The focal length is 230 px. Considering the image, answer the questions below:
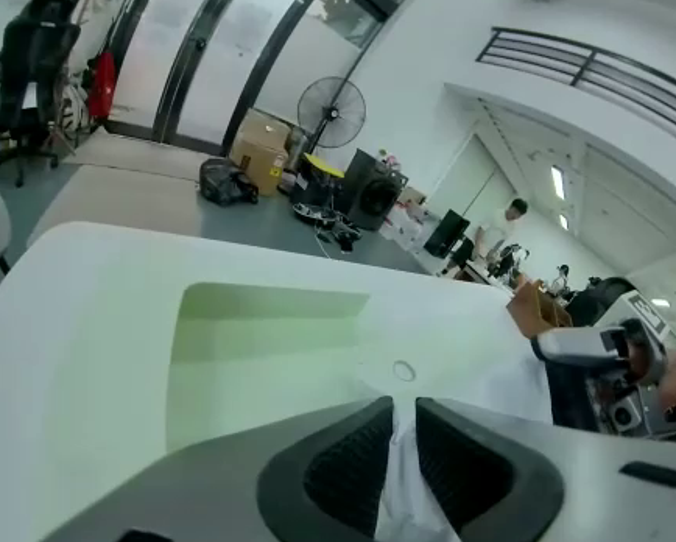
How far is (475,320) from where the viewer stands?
430 millimetres

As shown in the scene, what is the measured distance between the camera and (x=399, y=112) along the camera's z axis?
114.59 inches

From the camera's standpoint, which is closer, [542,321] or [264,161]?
[542,321]

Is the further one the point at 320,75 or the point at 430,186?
the point at 430,186

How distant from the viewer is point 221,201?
1.871 meters

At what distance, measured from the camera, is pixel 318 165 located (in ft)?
7.533

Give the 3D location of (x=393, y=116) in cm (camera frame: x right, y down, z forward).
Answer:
(66.5, -218.1, 291.8)

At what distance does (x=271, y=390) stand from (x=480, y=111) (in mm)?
4821

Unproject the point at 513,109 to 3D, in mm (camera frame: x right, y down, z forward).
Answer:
(2271, -2354, 2336)

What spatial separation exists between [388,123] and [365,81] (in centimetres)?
67.0

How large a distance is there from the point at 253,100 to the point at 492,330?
10.535 feet

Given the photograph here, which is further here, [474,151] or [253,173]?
[474,151]

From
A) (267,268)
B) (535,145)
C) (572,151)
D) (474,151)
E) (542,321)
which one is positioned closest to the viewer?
(267,268)

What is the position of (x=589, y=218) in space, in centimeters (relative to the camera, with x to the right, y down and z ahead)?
(512.6, -124.6, 310.4)

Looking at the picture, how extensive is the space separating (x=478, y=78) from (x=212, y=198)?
3527 mm

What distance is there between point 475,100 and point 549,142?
139.5cm

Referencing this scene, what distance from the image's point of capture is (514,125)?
281.9 cm

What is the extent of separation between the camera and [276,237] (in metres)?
1.910

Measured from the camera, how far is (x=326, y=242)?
2219 millimetres

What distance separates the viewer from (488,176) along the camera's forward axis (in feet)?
14.847

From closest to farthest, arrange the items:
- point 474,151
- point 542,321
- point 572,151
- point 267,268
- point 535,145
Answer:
point 267,268
point 542,321
point 572,151
point 535,145
point 474,151

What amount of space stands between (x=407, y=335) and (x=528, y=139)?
4595 mm

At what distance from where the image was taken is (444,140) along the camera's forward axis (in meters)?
3.460
